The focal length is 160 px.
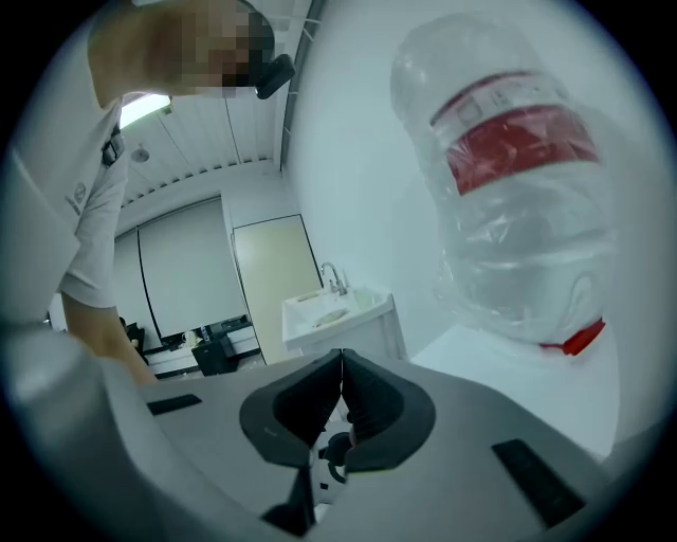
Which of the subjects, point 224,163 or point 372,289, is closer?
point 372,289

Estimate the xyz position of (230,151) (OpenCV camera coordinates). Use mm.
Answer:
(-1491, -1602, 1623)

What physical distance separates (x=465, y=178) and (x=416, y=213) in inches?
14.70

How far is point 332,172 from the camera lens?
898 millimetres

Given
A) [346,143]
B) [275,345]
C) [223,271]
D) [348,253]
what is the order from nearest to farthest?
1. [346,143]
2. [348,253]
3. [275,345]
4. [223,271]

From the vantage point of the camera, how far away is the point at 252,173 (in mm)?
2048

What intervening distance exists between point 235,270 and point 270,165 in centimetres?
167.8

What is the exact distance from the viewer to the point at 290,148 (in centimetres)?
164.0

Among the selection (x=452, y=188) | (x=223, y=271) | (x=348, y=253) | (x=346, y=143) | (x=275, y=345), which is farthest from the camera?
(x=223, y=271)

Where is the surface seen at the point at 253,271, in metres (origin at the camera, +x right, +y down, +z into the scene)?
(-0.956, 0.020, 1.640)

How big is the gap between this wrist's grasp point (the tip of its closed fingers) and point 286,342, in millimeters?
526

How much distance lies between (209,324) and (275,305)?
126.7 cm

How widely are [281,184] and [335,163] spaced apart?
5.695ft

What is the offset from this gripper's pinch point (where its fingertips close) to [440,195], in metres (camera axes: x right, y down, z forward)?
(0.135, -0.148, 0.067)

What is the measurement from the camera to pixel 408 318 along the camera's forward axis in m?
0.63

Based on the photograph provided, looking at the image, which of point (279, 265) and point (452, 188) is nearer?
point (452, 188)

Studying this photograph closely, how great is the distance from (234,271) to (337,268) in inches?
67.29

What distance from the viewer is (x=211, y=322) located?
188.9 cm

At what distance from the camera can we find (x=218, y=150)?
1504 millimetres

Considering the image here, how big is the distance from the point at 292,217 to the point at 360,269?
4.517 feet

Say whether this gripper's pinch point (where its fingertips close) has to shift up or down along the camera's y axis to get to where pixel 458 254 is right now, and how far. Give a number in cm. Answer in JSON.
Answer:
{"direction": "up", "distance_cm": 7.2}

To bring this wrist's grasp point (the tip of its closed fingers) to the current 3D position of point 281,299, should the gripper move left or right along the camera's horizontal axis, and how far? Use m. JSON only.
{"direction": "left", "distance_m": 0.630}

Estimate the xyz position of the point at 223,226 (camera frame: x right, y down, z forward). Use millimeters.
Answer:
(-1739, -656, 2045)

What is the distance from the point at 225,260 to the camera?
79.97 inches

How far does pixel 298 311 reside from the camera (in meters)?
1.18

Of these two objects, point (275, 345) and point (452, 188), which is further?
point (275, 345)

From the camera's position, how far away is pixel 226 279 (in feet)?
6.63
